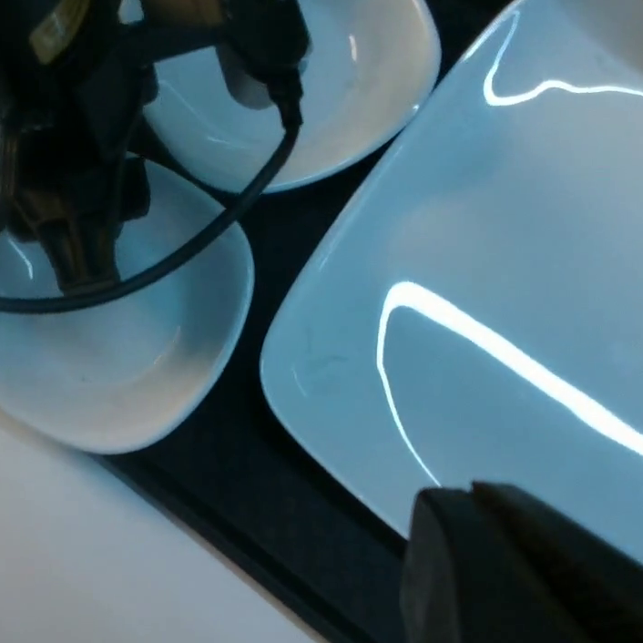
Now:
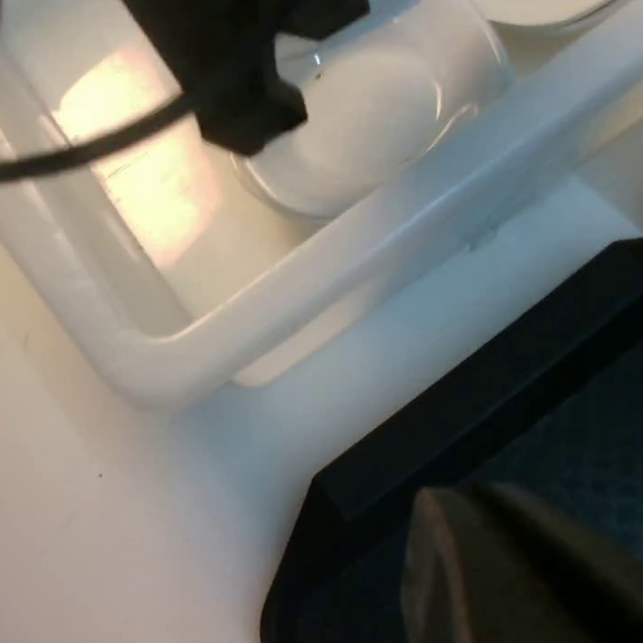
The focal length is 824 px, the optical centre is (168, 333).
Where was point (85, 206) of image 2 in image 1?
out of view
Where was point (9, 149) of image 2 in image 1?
out of view
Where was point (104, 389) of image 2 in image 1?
out of view
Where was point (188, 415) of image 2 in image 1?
out of view
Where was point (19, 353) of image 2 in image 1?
out of view
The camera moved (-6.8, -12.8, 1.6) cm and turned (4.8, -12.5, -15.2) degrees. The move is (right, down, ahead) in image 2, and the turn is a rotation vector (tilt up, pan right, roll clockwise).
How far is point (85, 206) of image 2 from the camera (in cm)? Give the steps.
Same point in image 1: out of view, so can't triangulate
Depth by eye ~ 43.8 cm
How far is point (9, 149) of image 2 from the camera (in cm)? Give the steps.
Same point in image 1: out of view, so can't triangulate
Depth by eye ~ 35.7 cm
